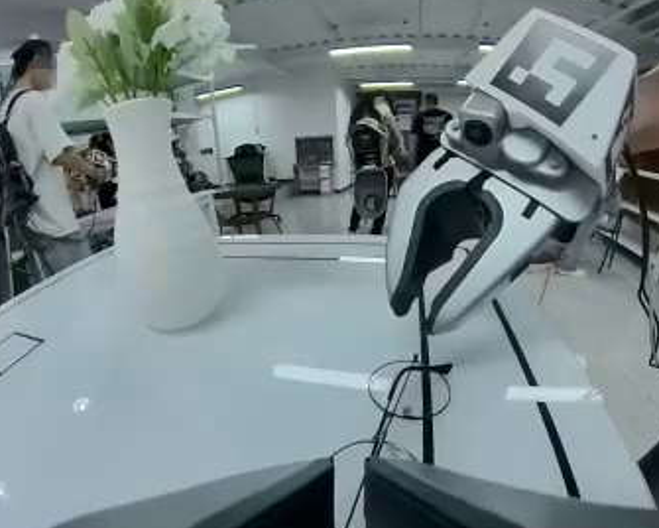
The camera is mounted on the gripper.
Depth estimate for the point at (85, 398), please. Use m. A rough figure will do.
Approx. 0.19 meters.
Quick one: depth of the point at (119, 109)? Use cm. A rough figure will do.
Approx. 22 centimeters.
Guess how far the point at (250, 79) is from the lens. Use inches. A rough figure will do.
Approx. 193 inches.
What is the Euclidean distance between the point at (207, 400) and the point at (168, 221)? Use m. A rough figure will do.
Approx. 0.16 meters.
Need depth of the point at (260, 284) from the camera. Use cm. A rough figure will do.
Approx. 38 centimeters.
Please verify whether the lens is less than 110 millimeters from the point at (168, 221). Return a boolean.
False
